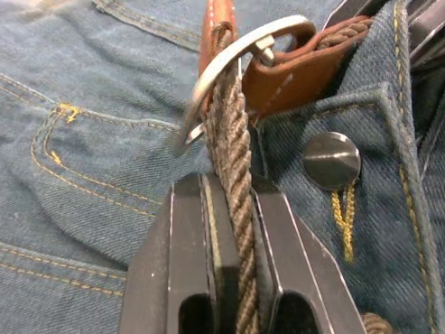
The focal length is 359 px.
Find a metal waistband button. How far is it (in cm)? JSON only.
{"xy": [331, 159], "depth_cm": 9.5}
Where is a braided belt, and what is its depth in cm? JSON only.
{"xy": [231, 148], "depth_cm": 7.4}
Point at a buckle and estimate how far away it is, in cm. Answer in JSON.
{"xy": [227, 67], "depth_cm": 8.0}
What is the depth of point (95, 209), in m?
0.115
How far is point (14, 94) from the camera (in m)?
0.168
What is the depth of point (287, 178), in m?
0.105
